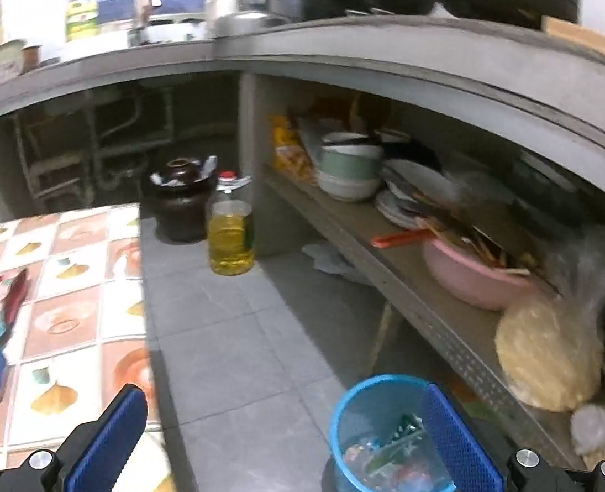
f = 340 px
(1) Depth of the bin located at (387, 455) from the viewer?
Solution: About 20.6 inches
(2) Which one is deeper in the image, the spot at pixel (358, 63) or the spot at pixel (515, 227)?
Solution: The spot at pixel (515, 227)
(3) Which is further into the scene, the spot at pixel (486, 487) or the spot at pixel (559, 156)?
Solution: The spot at pixel (559, 156)
(4) How far does the spot at pixel (10, 365) lie from the point of view of this shot?
Solution: About 8.9 inches
(5) what is distance between the bin located at (387, 455) and the spot at pixel (358, 63)
Solution: About 25.7 inches
(6) what's the real distance the spot at pixel (127, 360) to the spot at pixel (559, 156)
Solution: About 17.4 inches
